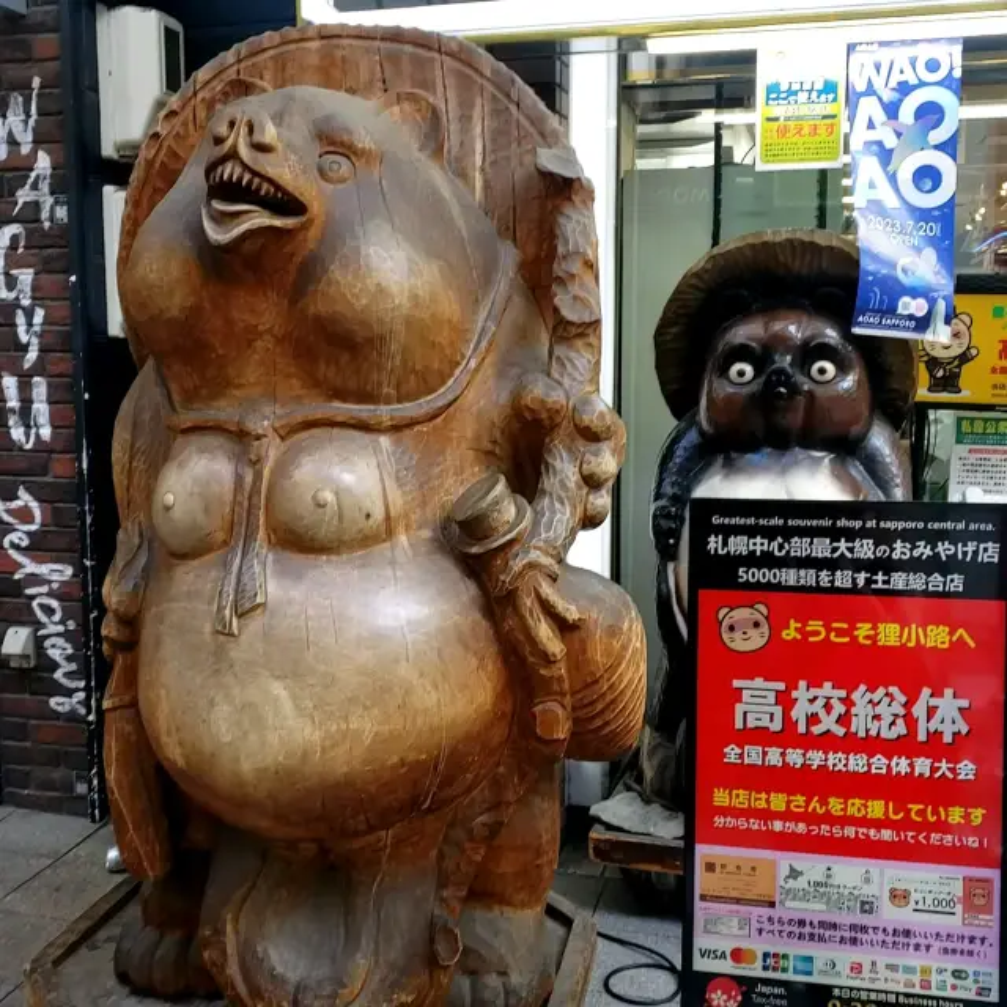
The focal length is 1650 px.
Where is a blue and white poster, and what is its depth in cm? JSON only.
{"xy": [905, 184], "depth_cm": 400.9}
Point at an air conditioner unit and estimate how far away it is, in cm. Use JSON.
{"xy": [112, 254], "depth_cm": 504.0}
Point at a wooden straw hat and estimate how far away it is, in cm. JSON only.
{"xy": [373, 73], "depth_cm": 301.0}
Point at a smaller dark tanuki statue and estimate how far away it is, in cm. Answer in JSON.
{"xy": [762, 419], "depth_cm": 430.8}
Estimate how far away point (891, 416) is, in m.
4.38
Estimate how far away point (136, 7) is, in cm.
495.3
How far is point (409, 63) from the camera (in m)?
3.00
